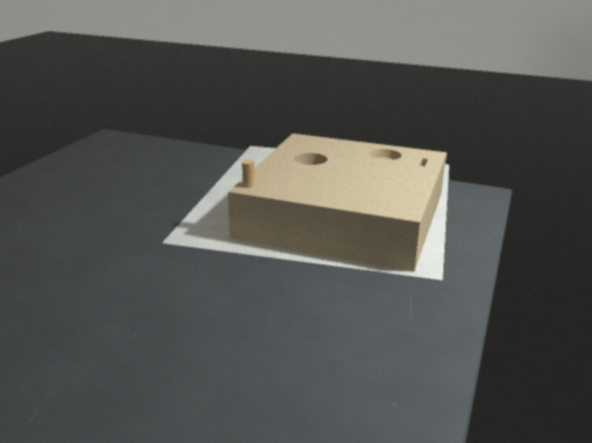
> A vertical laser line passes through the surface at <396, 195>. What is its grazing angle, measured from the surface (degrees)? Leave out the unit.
90
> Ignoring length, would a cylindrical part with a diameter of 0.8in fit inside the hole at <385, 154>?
yes
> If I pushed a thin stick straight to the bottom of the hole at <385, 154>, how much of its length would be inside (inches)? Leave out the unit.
0.5
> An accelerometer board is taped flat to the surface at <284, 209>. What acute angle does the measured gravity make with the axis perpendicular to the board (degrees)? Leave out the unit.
90
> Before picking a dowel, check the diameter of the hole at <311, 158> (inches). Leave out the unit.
1.7
